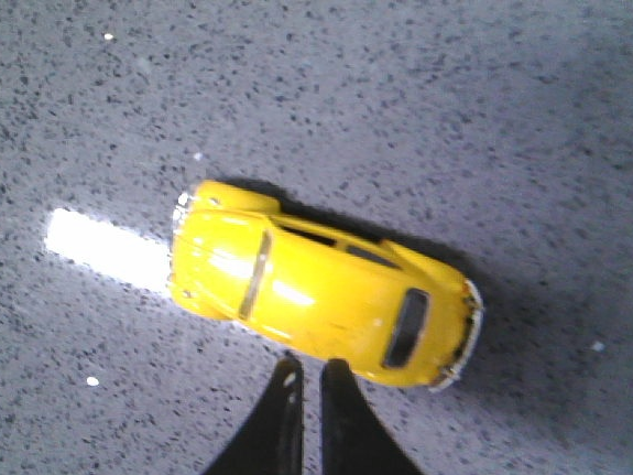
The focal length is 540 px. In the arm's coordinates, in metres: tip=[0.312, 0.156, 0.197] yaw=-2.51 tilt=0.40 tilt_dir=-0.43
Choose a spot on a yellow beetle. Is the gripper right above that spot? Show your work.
Yellow beetle: at (329, 292)
Spot straight below the gripper: (340, 353)
Gap right in the image: about -0.002 m
Gap up in the image: about 0.019 m
Image right, in the arm's axes = (cos(yaw), sin(yaw)) = (cos(-2.51), sin(-2.51)) = (-0.807, -0.590)
Image up, in the arm's axes = (-sin(yaw), cos(yaw)) = (0.590, -0.807)
Move = gap right * image right + gap up * image up = -0.002 * (-0.807, -0.590) + 0.019 * (0.590, -0.807) = (0.013, -0.014) m
New position = tip + move = (0.312, 0.156) + (0.013, -0.014) = (0.325, 0.142) m
Distance to move = sqrt(0.013^2 + (-0.014)^2) = 0.019 m
Lined up (within 0.02 m)? 0.019 < 0.02, so yes
